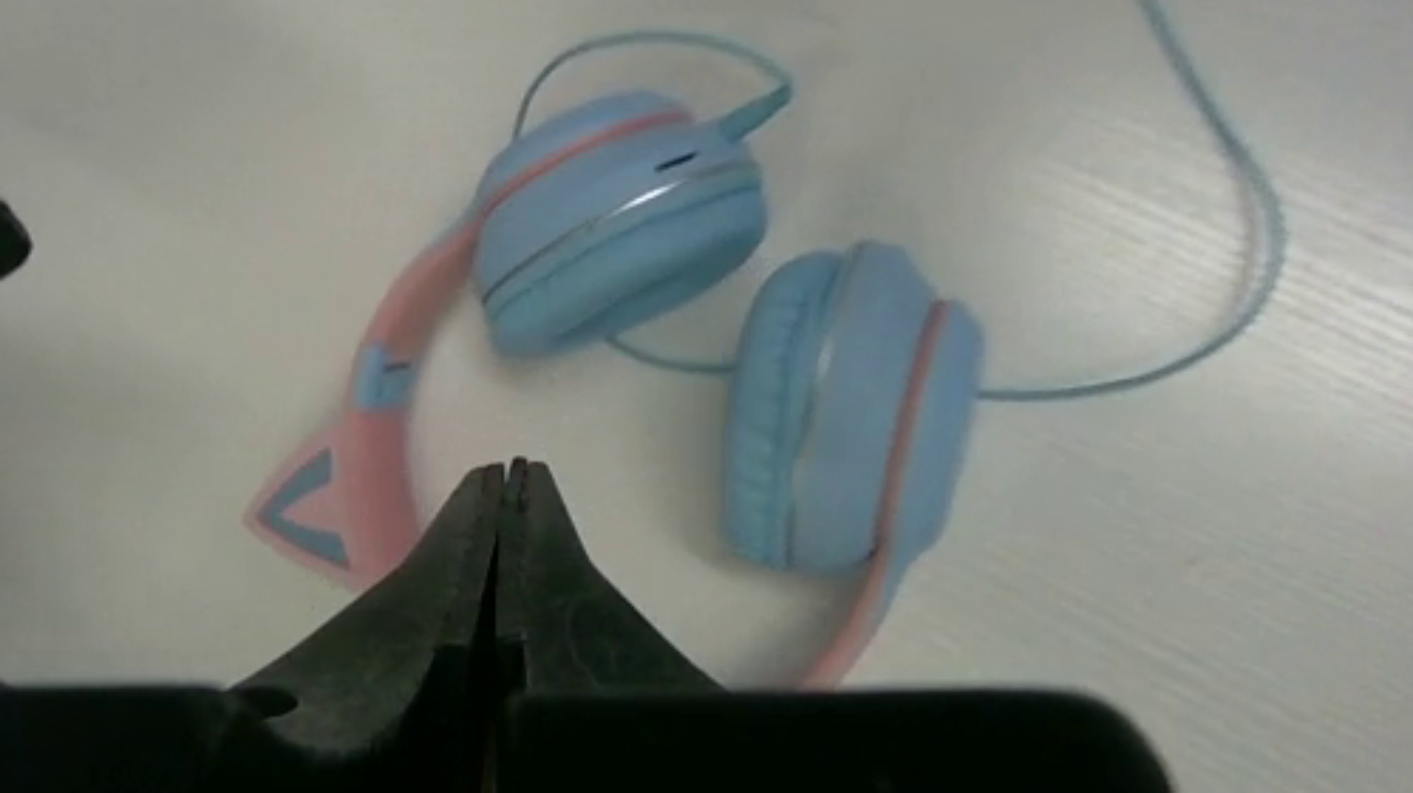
The range from the camera to the round ear cup at (831, 431) is 25.6 cm.
The true length of the round ear cup at (831, 431), not its pixel size, is 8.0 cm.
Width-wise, the round ear cup at (831, 431) comes in at 5.4 cm.
